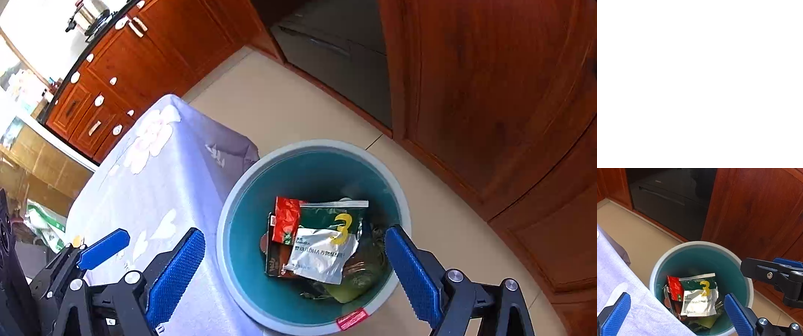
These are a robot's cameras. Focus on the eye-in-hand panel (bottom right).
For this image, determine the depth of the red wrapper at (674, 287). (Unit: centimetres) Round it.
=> Roughly 33 centimetres.
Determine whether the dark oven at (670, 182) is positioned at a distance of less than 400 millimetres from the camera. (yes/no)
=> No.
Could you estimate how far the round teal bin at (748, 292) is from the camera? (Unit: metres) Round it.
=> Roughly 0.28 metres.
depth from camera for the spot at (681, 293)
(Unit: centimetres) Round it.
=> Roughly 33 centimetres.
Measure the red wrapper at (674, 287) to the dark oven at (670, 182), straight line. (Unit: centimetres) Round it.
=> Roughly 48 centimetres.
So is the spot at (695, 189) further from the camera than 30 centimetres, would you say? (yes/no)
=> Yes.
